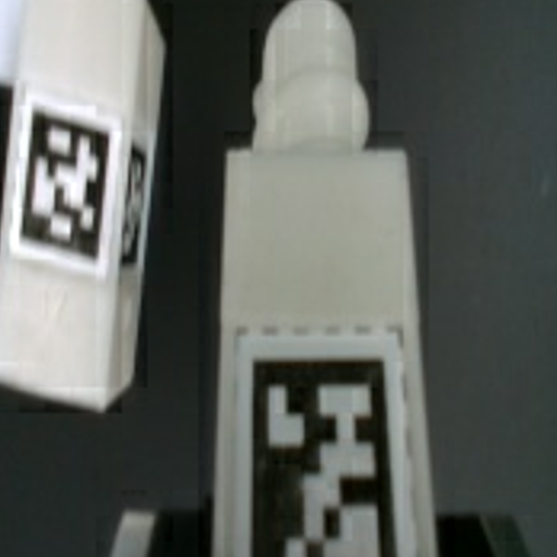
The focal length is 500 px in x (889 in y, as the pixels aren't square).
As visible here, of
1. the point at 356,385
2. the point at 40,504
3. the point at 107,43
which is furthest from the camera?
the point at 40,504

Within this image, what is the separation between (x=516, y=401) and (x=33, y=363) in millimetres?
146

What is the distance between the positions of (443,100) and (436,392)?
5.3 cm

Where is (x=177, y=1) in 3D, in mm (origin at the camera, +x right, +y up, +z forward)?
(-32, 49, 159)

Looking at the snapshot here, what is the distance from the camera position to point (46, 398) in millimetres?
158

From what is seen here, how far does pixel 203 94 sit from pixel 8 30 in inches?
2.31

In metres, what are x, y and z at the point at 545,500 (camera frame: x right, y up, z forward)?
(0.089, -0.041, 0.168)

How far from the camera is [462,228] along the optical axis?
16.5 centimetres

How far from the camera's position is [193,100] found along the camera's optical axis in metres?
0.160

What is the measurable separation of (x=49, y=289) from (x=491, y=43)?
13.9 centimetres

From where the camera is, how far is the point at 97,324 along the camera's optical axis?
0.425 ft

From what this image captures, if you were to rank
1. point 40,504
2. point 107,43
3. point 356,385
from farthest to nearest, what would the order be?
1. point 40,504
2. point 107,43
3. point 356,385

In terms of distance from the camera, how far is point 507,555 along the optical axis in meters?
0.075

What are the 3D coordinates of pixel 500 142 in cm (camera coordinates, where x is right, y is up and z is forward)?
(7.3, 2.5, 16.5)

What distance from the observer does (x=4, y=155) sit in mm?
156

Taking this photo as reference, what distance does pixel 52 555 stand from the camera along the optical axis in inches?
6.25

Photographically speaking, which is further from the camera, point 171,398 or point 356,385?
point 171,398

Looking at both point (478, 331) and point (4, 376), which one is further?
point (478, 331)

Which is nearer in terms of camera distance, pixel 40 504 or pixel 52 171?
pixel 52 171

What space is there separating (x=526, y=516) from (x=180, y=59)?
14.0 cm

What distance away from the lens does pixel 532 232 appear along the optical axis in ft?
0.545

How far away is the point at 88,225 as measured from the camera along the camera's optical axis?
129 millimetres

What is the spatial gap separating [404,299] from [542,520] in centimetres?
12.4
